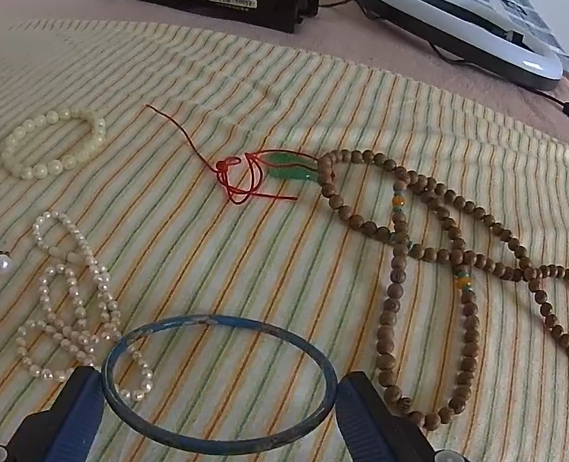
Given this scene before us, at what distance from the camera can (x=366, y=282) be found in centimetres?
17.6

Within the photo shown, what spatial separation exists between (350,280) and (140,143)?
0.128m

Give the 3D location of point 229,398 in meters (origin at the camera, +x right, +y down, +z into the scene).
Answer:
(-0.018, 0.057, 0.137)

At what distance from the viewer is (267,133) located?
0.226m

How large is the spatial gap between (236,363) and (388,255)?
0.084m

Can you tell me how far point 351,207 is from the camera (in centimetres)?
20.3

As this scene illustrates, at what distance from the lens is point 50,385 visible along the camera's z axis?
127 mm

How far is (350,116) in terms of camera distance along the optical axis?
0.828 ft

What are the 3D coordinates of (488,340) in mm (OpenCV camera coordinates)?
(90, 45, 166)

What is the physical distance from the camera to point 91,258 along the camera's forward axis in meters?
0.157

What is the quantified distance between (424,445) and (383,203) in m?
0.140

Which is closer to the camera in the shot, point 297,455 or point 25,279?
point 297,455

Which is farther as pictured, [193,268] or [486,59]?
[486,59]

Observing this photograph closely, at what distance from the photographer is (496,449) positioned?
0.445 feet

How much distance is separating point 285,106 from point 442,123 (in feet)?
0.355

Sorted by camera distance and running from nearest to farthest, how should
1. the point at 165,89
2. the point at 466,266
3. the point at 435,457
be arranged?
1. the point at 435,457
2. the point at 466,266
3. the point at 165,89

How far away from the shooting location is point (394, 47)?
354mm
